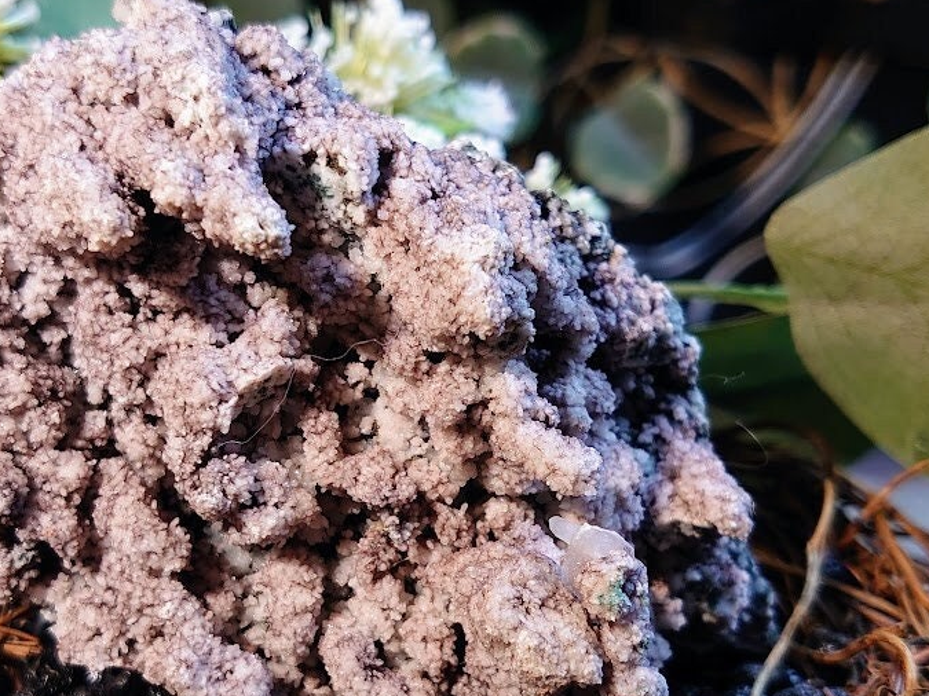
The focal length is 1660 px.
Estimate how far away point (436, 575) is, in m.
0.131
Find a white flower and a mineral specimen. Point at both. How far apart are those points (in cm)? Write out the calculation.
White flower: at (405, 72), depth ≈ 16.1 cm
Mineral specimen: at (310, 406), depth ≈ 13.2 cm
Difference across the image ≈ 3.4 cm
Depth difference = 16.1 − 13.2 = 2.9 cm
Total distance = √(difference across the image² + depth difference²) = √(3.4² + 2.9²) = 4.5 cm
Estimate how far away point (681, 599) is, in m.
0.140
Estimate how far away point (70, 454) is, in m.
0.130
